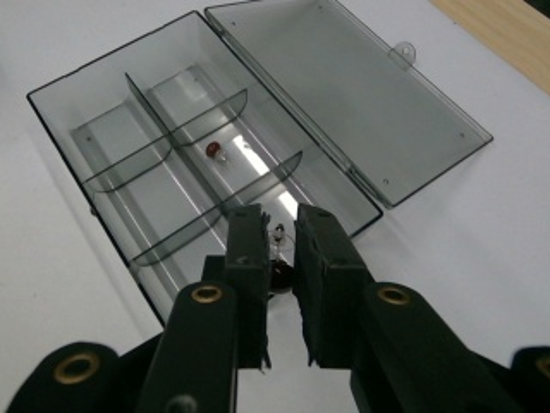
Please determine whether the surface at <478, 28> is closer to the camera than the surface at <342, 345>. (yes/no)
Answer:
no
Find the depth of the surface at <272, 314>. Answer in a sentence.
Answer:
The surface at <272, 314> sits about 22 centimeters away.
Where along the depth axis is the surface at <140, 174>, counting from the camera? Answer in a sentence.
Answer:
The surface at <140, 174> sits about 24 centimeters away.
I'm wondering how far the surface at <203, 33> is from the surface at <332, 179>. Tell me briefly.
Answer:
Roughly 14 centimeters.
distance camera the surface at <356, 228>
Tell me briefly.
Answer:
Maybe 23 centimeters.
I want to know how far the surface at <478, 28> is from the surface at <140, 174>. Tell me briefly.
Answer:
~32 centimeters
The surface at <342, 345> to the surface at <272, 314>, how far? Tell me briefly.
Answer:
Best guess: 15 centimeters.
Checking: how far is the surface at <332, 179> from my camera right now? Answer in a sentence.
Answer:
It's roughly 23 centimeters from the lens.
